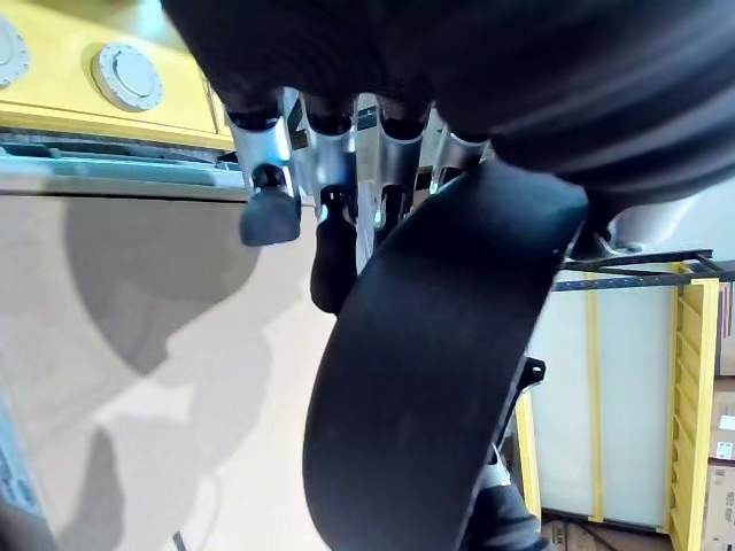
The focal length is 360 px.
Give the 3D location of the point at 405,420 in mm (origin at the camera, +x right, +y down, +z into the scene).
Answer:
(7, 31, 88)

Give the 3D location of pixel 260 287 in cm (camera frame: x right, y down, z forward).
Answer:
(-10.9, -0.8, 34.0)

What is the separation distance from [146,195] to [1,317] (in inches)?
4.25

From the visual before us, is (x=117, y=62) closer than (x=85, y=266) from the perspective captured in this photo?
No

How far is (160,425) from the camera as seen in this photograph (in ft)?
0.814

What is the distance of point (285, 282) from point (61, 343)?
0.626ft

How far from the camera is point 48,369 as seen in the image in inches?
7.85

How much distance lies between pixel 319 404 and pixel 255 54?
0.282 ft

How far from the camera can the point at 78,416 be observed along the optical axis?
0.210m

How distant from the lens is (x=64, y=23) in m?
0.461

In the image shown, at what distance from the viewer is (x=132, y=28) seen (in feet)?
1.769

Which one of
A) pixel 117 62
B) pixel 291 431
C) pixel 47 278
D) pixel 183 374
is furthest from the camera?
pixel 117 62

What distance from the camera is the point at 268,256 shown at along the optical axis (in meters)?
0.352

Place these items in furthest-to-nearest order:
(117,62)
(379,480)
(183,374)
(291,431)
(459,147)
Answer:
(117,62) → (291,431) → (183,374) → (459,147) → (379,480)

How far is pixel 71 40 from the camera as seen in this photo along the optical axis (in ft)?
1.542

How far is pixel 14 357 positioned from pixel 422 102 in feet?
0.809

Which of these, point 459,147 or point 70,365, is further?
point 70,365

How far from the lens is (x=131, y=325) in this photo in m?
0.236

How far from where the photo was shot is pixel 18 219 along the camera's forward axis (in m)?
0.190

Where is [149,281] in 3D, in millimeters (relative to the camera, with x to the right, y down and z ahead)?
(-156, -10, 249)

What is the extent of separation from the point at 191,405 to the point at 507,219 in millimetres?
266

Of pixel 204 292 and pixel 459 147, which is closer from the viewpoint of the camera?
pixel 459 147

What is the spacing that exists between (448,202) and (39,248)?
0.736 ft
